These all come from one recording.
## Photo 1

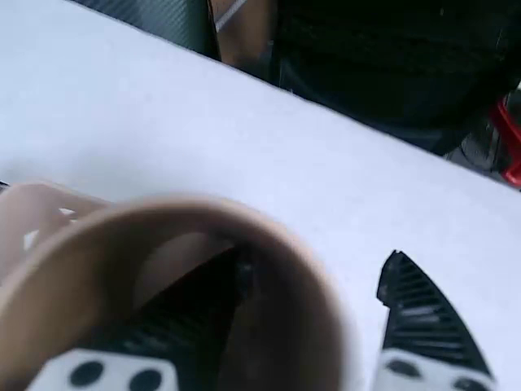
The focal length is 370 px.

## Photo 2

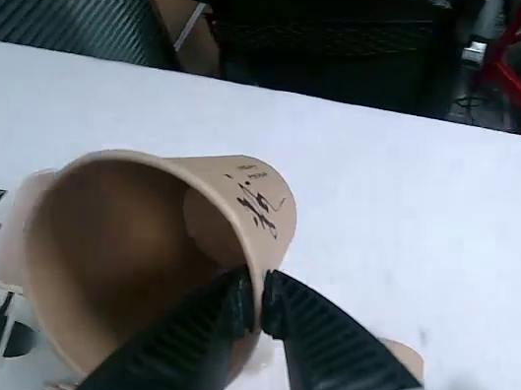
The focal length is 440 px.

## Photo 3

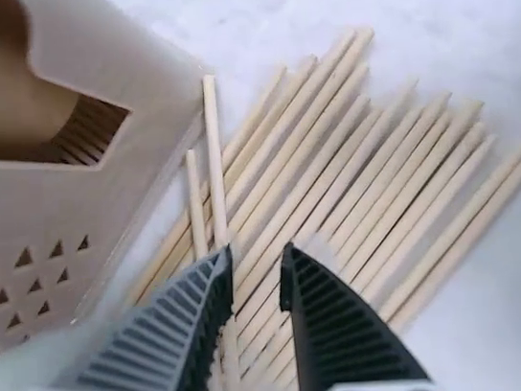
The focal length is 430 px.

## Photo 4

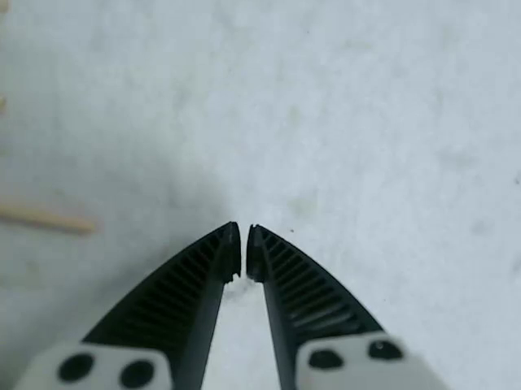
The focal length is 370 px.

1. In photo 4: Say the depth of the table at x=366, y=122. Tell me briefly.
Around 0.152 metres.
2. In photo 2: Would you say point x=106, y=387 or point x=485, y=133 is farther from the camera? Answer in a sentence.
The farther one is point x=485, y=133.
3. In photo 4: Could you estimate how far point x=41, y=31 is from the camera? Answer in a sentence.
The camera is 0.115 metres from point x=41, y=31.
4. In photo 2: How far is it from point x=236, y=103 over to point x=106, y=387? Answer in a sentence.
That's roughly 0.435 metres.
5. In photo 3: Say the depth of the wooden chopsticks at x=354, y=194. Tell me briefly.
Close to 0.182 metres.
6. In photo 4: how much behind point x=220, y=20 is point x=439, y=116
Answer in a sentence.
Point x=439, y=116 is 0.032 metres farther back.
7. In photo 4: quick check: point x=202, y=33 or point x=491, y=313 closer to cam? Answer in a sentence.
That would be point x=202, y=33.
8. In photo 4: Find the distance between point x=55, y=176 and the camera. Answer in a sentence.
The depth is 0.118 metres.
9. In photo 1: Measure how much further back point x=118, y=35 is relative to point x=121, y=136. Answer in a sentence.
Point x=118, y=35 is 0.067 metres farther back.
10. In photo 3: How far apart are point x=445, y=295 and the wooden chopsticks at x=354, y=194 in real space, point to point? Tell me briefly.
About 0.054 metres apart.
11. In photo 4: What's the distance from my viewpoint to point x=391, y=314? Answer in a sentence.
Its depth is about 0.158 metres.
